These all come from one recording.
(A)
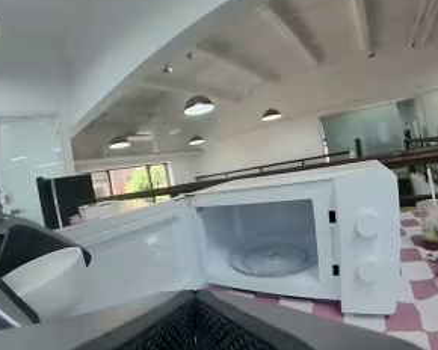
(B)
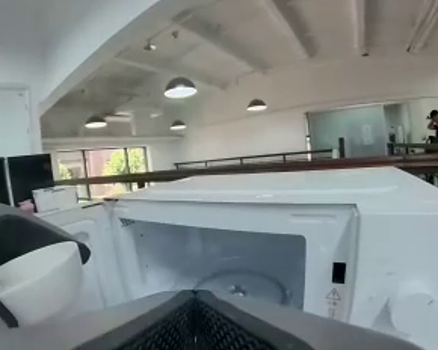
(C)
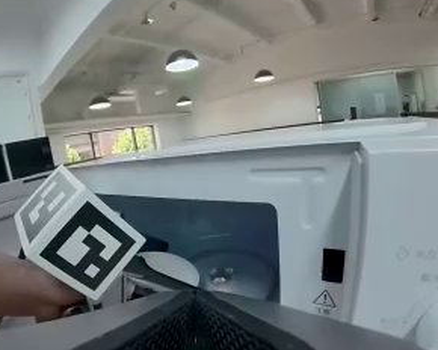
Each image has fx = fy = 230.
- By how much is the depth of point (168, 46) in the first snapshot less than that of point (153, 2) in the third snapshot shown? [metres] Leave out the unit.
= 0.98
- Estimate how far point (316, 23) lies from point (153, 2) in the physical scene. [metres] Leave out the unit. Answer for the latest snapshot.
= 3.53
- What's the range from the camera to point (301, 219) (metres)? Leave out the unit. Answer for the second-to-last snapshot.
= 0.21
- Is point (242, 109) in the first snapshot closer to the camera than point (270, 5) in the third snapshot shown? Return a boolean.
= False
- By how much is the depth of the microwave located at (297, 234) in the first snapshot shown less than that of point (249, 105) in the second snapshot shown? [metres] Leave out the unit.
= 4.48
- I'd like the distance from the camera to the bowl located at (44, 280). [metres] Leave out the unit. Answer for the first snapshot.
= 0.14
